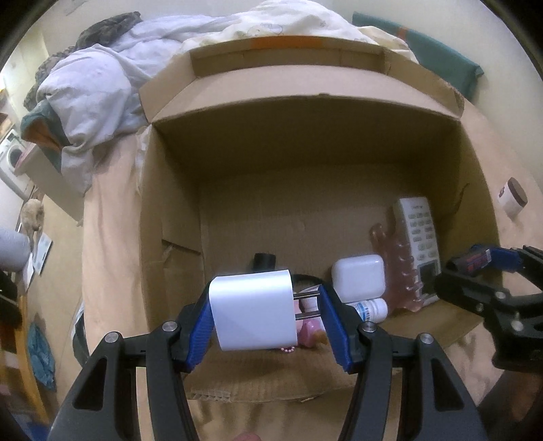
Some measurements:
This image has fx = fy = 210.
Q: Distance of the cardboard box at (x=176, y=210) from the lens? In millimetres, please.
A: 157 millimeters
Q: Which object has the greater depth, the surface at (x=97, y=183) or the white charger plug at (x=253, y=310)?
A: the surface at (x=97, y=183)
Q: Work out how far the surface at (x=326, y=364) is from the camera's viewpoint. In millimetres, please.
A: 119 millimeters
